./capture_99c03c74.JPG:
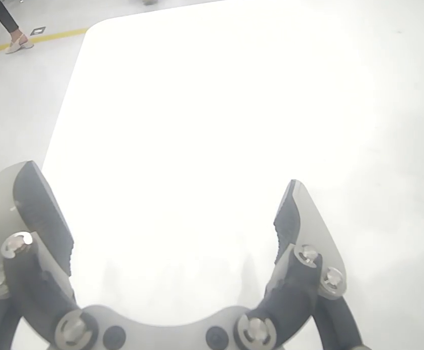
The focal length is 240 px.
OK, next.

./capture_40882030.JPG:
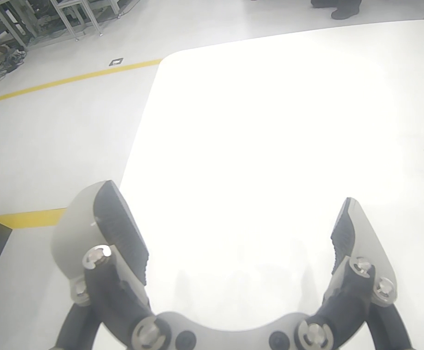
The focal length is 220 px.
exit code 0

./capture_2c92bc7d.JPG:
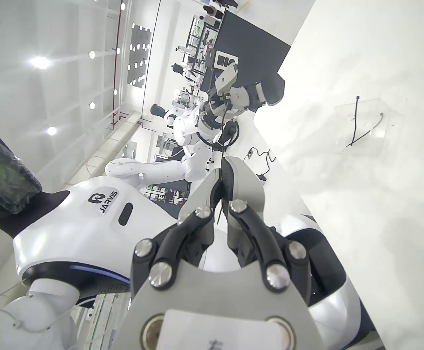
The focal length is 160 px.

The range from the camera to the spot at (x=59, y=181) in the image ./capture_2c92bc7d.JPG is three hundred fifty-six centimetres.
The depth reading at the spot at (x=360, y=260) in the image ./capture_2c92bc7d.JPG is twenty-five centimetres.
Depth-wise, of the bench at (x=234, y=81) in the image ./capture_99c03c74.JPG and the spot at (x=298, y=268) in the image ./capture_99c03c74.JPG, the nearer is the spot at (x=298, y=268) in the image ./capture_99c03c74.JPG.
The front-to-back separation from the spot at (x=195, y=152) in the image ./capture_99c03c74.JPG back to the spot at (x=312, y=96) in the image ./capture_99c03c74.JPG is five centimetres.
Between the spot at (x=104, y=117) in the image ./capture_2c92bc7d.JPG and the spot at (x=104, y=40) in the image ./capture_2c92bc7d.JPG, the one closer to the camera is the spot at (x=104, y=40) in the image ./capture_2c92bc7d.JPG.
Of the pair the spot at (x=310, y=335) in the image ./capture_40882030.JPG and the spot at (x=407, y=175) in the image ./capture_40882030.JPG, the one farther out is the spot at (x=407, y=175) in the image ./capture_40882030.JPG.
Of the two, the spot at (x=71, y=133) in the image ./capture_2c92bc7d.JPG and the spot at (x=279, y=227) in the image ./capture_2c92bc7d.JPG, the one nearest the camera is the spot at (x=279, y=227) in the image ./capture_2c92bc7d.JPG.
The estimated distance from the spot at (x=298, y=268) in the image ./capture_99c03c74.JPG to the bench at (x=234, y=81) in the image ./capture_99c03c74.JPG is thirty centimetres.
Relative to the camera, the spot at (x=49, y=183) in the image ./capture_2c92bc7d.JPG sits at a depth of three hundred twenty-six centimetres.
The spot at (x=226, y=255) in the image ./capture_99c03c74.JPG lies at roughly twenty-one centimetres from the camera.
